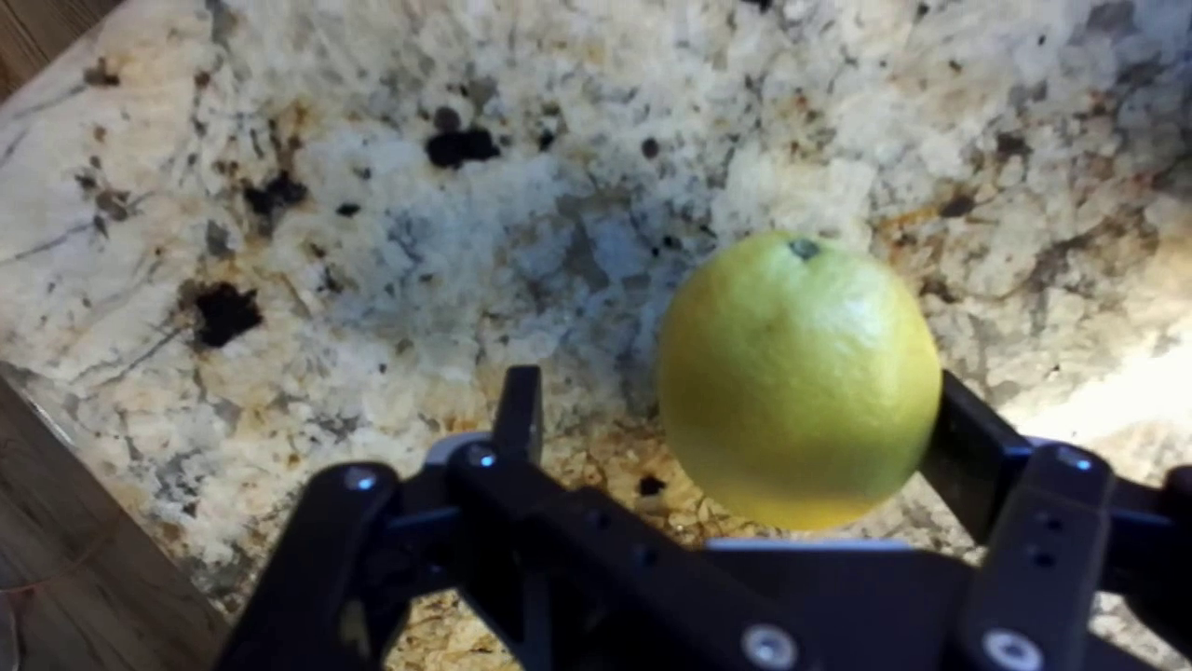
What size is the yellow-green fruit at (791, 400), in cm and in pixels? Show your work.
Actual size ≈ 5.8 cm
Edges: (763, 523), (829, 243)
Apparent size = sqrt((829 - 763)^2 + (523 - 243)^2) = 288 px
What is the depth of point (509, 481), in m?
0.11
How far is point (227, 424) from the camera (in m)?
0.19
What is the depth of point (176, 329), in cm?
18.1
